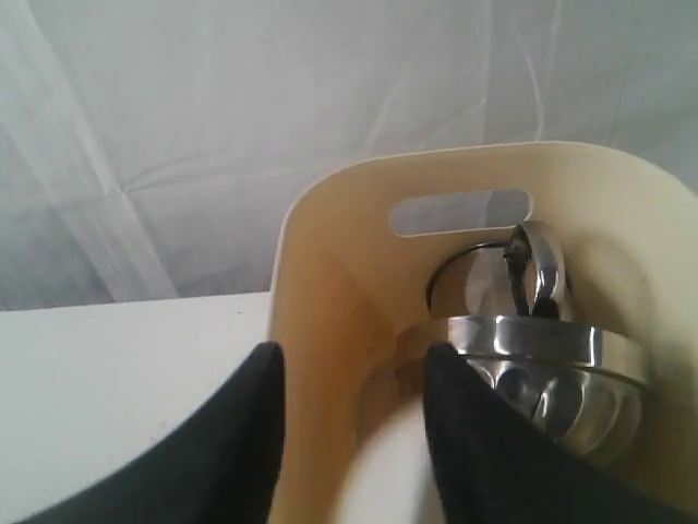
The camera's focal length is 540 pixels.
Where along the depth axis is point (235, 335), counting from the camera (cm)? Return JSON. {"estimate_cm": 38}
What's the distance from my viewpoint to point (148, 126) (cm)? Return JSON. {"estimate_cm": 38}
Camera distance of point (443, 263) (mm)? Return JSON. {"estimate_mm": 316}
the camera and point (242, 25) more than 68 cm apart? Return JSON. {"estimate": false}
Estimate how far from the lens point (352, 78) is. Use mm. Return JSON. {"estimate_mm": 363}
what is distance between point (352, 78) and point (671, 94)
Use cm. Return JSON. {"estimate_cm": 22}
